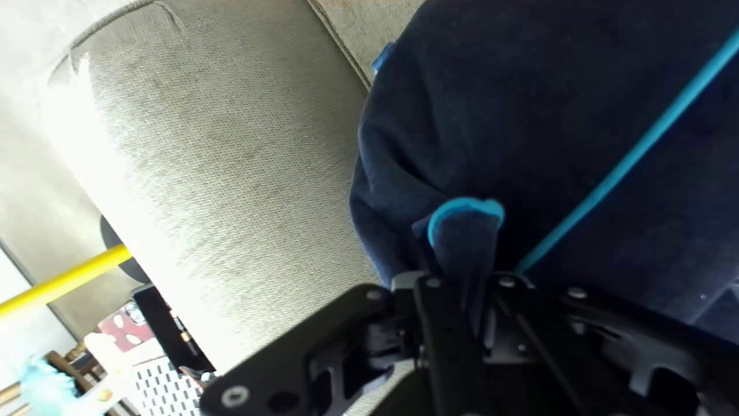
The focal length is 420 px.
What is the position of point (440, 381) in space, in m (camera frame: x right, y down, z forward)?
(0.013, 0.032, 0.080)

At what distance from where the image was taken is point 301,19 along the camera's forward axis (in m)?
0.53

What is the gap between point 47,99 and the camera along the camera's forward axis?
46.3 centimetres

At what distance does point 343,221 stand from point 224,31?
0.25 meters

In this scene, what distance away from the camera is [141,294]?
68.3cm

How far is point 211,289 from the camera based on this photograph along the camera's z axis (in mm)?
466

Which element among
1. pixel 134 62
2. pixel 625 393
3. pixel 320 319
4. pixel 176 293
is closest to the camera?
pixel 625 393

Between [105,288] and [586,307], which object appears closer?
[586,307]

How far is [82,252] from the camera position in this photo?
5.836 feet

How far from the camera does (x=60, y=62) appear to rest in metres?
0.44

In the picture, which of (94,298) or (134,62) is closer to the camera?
(134,62)

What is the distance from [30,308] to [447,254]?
5.239 feet

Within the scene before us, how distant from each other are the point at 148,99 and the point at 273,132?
0.418 ft

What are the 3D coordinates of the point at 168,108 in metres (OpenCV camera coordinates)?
(-0.209, -0.105, 0.434)

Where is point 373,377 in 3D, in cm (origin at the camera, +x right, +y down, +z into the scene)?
(0.0, 4.7, 12.1)

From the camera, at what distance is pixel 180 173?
0.44 metres

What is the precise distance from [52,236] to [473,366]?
7.277 feet

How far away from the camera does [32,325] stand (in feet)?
5.83

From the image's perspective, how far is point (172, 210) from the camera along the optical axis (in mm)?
449

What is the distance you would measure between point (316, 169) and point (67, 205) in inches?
65.69

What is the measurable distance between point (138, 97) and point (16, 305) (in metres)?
1.25

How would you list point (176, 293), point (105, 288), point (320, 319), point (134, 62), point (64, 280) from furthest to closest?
point (105, 288)
point (64, 280)
point (176, 293)
point (134, 62)
point (320, 319)

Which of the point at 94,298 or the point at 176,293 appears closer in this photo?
the point at 176,293
